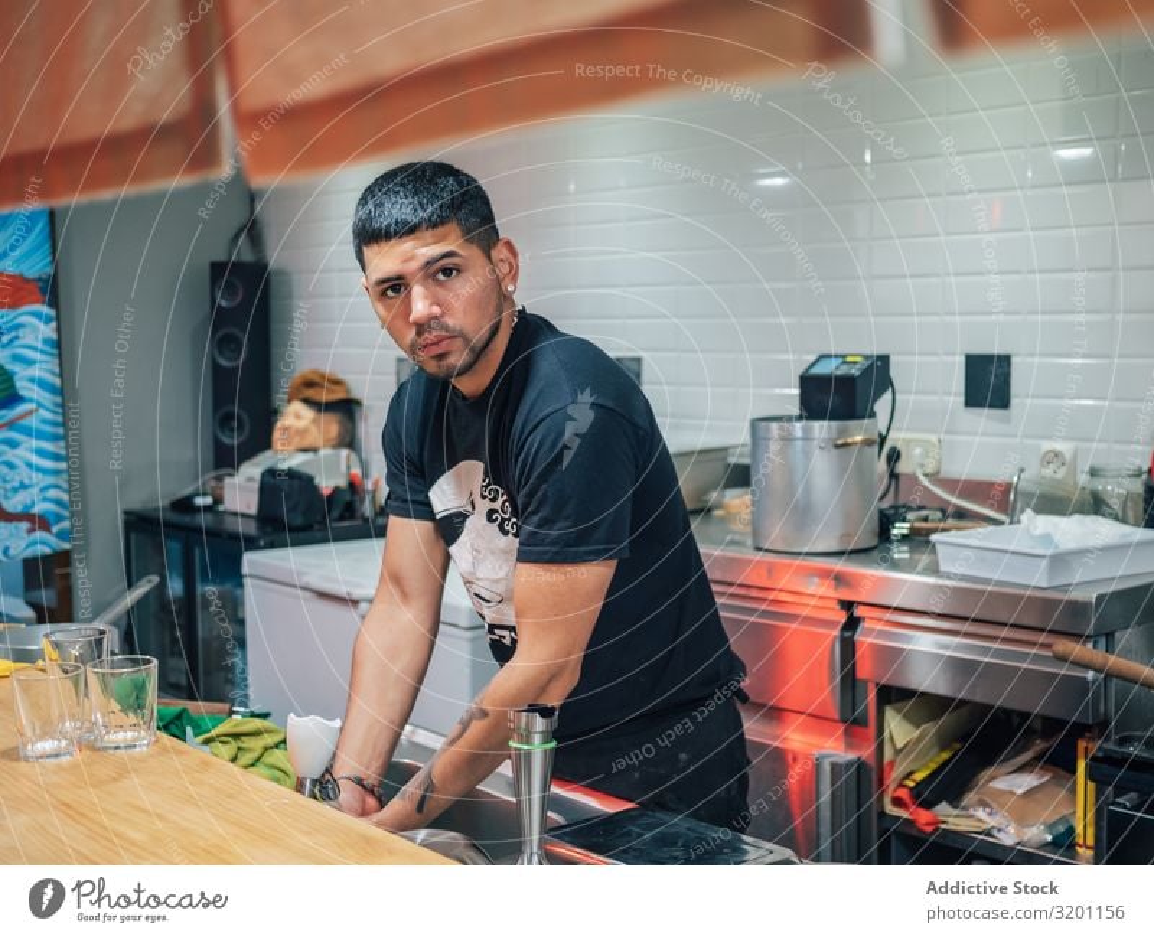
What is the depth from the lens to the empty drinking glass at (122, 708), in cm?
109.7
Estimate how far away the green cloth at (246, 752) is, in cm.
127.6
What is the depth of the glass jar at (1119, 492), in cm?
190.5
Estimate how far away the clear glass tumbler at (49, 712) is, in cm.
108.0
